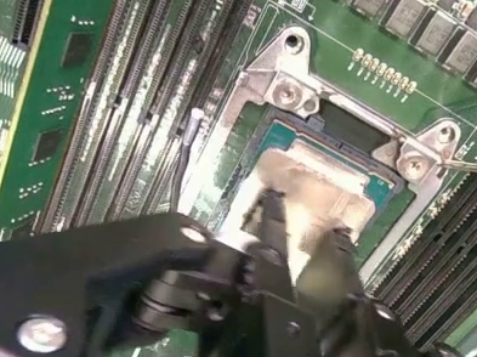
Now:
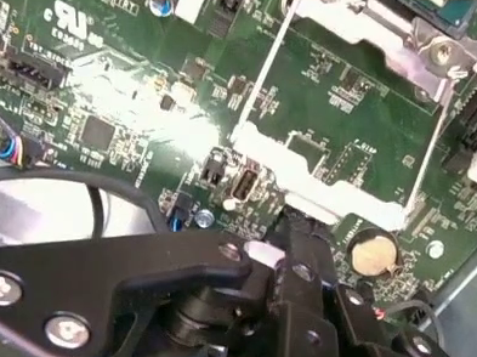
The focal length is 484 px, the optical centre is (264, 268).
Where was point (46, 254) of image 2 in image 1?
on the gripper
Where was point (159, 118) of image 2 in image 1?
hidden
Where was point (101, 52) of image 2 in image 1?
hidden
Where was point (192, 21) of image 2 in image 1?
hidden
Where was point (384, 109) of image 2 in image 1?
hidden
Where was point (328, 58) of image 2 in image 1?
hidden
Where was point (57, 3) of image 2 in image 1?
out of view
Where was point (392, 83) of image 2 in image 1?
hidden
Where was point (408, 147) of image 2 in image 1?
out of view
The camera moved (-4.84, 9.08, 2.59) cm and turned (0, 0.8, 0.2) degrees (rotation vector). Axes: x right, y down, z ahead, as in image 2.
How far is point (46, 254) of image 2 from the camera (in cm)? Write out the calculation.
In image 1: it moves with the camera, so can't triangulate
Depth ≈ 8.1 cm
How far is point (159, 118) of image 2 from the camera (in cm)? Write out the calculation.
In image 1: hidden, so can't triangulate
Depth ≈ 18.2 cm
